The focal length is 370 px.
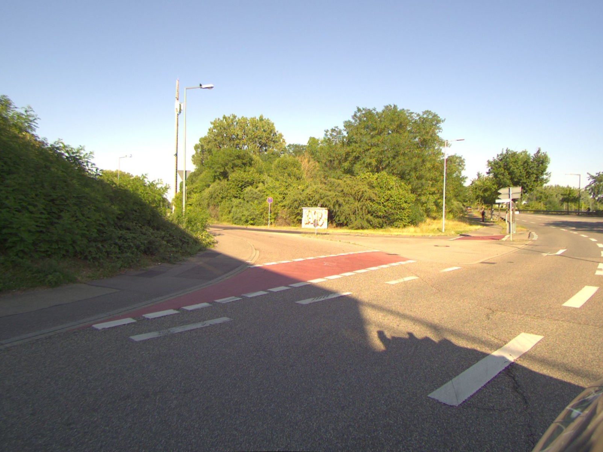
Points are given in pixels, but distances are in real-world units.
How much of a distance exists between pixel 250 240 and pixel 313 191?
2119 centimetres

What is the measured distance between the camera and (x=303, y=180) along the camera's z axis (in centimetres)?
4568

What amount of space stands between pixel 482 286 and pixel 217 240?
11.7 meters

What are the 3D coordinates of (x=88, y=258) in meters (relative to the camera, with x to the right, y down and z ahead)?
(-5.06, 0.75, 8.60)

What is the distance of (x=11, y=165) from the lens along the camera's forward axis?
873cm

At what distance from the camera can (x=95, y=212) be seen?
965 centimetres

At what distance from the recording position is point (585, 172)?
8327cm

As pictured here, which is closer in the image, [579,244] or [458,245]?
[458,245]

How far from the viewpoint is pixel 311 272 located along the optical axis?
998cm

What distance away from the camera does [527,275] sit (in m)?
10.3

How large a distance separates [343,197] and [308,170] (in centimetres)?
2171

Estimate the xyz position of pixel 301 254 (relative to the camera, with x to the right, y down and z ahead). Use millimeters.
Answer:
(-23, 1008, 13857)

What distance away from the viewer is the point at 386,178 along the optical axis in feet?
123

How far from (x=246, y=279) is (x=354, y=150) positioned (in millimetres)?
44264

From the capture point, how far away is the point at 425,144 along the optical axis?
48.2 metres

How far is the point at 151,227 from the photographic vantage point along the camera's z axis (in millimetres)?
12325

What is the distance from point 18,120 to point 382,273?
13717 millimetres

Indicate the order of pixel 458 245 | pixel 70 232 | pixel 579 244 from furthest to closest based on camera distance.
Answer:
pixel 579 244 > pixel 458 245 > pixel 70 232

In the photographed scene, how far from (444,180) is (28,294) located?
145 feet

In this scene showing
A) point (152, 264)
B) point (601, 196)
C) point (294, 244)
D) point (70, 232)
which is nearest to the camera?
point (70, 232)

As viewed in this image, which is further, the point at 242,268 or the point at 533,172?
the point at 533,172

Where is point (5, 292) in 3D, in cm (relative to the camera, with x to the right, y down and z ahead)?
(-521, 113, 629)

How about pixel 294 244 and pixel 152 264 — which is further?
pixel 294 244
